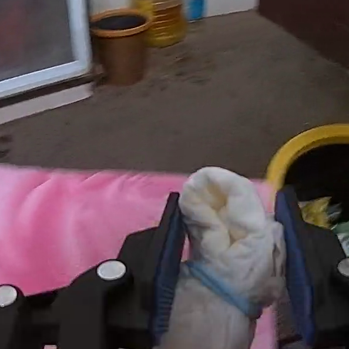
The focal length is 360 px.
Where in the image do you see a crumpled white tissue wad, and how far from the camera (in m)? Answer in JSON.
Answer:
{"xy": [224, 254], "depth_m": 0.098}

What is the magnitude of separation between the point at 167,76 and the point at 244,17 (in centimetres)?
83.4

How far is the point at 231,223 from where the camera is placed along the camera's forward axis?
10.2 centimetres

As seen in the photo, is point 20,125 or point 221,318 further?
point 20,125

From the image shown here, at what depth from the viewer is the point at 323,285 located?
0.240 feet

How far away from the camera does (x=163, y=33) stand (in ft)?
5.543

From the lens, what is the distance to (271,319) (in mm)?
279

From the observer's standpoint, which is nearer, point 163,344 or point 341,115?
point 163,344

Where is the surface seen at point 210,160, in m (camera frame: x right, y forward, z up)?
(0.116, 1.159, 0.046)

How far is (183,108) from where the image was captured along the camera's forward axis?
1.359 metres

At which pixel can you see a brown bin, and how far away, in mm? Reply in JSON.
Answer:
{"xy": [120, 45], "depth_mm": 1328}

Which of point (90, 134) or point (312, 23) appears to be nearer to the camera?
point (90, 134)

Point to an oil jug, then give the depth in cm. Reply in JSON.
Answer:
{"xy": [158, 4], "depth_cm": 158.2}

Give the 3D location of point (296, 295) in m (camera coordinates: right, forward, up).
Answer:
(0.029, 0.082, -0.031)

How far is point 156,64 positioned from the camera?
1.597 meters

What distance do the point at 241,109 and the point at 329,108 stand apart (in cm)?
36.9

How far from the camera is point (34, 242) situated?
0.312m

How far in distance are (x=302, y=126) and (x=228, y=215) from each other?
1.270 m

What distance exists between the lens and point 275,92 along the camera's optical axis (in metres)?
1.431

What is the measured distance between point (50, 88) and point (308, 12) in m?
1.331
